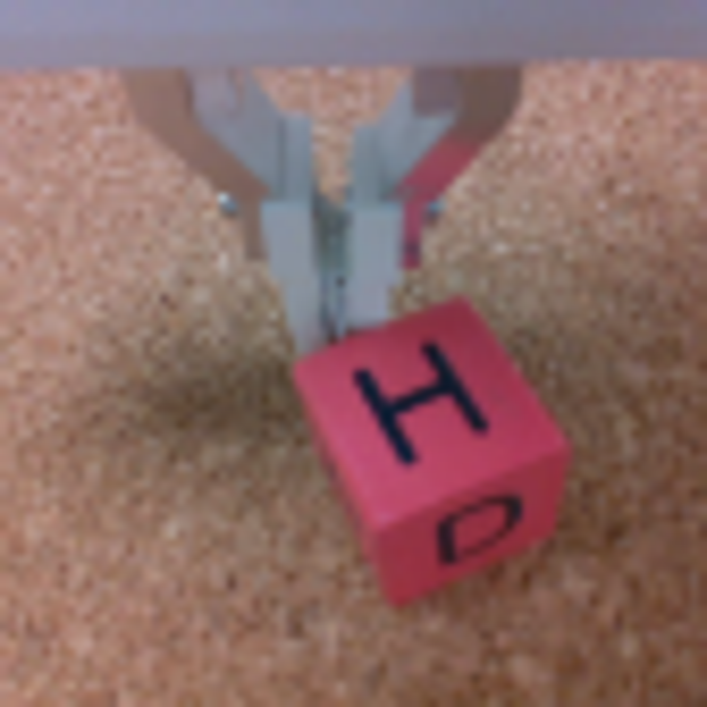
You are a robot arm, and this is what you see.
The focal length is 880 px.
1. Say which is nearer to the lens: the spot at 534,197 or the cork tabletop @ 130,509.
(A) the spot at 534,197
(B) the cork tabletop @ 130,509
(B)
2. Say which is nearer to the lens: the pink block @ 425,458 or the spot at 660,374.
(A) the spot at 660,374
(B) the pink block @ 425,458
(B)
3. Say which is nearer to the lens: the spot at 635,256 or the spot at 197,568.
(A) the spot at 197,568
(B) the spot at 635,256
(A)
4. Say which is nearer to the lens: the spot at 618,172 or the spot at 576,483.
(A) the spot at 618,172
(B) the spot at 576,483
(B)
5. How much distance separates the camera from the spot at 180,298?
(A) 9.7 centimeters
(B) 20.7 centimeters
(B)
